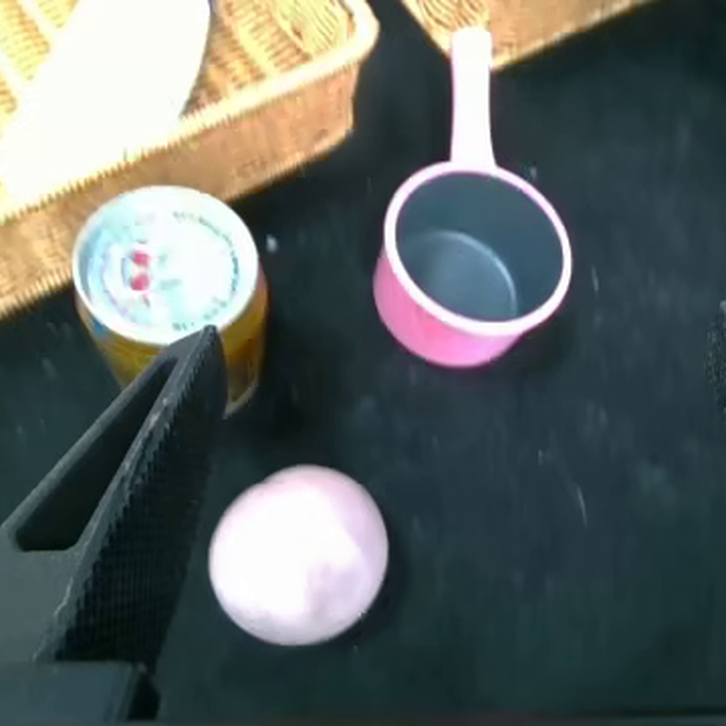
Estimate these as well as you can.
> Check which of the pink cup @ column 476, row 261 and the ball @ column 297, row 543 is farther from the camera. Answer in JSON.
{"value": "pink cup"}
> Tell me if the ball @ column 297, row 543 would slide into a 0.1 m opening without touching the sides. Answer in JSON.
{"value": true}
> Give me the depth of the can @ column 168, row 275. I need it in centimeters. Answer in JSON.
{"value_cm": 22.3}
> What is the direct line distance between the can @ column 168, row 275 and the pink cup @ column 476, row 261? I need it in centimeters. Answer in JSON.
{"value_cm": 17.3}
